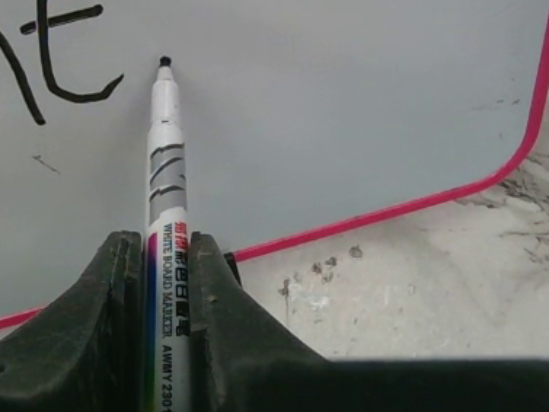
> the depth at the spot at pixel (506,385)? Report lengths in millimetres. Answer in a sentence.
The distance between the lens and the spot at pixel (506,385) is 35 millimetres.
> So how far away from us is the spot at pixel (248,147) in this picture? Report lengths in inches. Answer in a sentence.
Measured from the camera, the spot at pixel (248,147) is 8.6 inches away.
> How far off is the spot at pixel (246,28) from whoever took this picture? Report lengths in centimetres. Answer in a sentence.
Measured from the camera, the spot at pixel (246,28) is 18.9 centimetres away.
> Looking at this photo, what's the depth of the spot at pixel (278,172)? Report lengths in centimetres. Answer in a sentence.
The range from the camera to the spot at pixel (278,172) is 23.1 centimetres.
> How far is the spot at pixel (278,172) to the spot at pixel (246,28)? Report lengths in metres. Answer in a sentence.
The 3D distance between the spot at pixel (278,172) and the spot at pixel (246,28) comes to 0.060 metres.
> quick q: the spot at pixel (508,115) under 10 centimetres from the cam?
no
